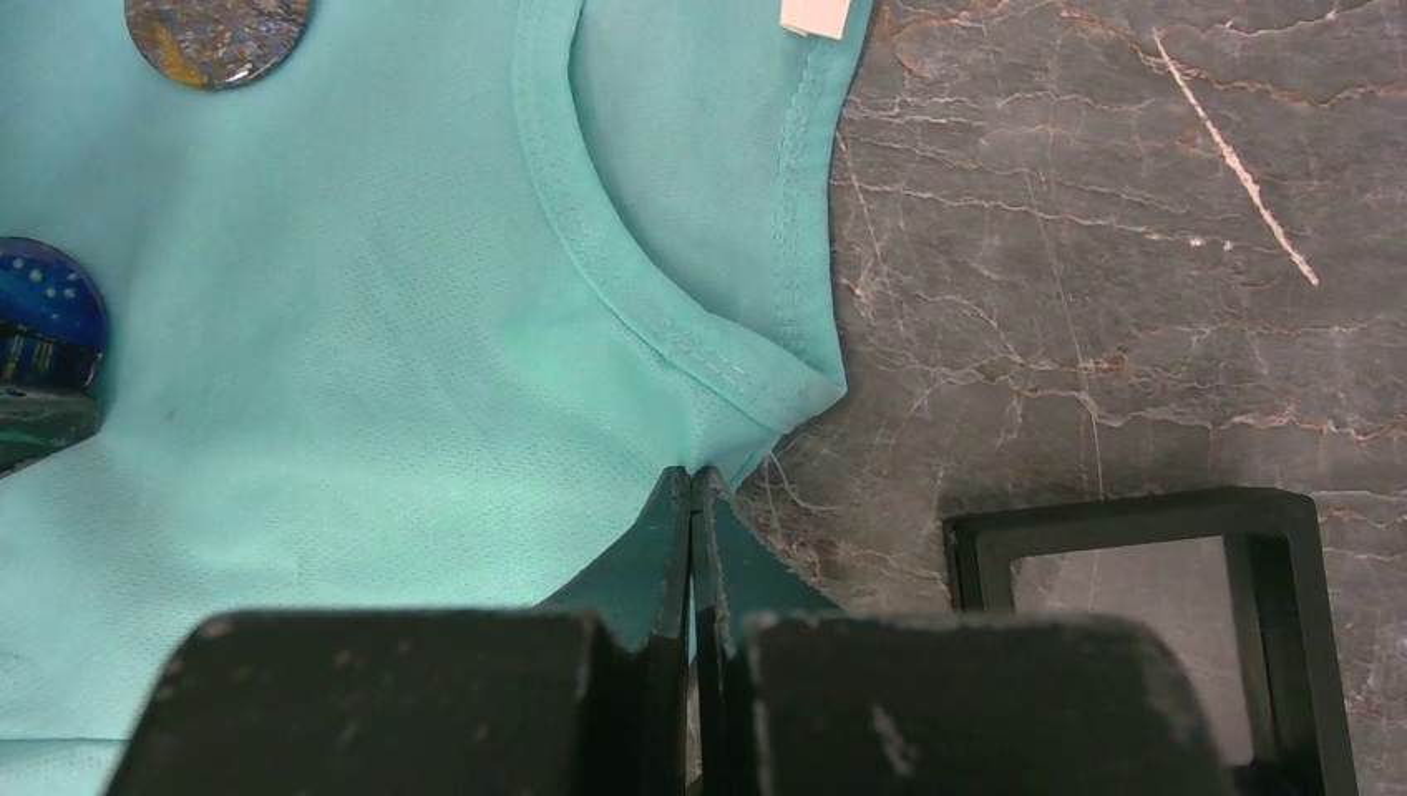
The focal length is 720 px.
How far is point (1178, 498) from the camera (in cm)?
15.4
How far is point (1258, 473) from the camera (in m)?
0.16
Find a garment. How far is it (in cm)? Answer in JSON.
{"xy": [452, 249], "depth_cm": 16.4}
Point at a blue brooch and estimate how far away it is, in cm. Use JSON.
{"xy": [50, 302], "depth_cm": 15.7}
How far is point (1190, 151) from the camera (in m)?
0.17
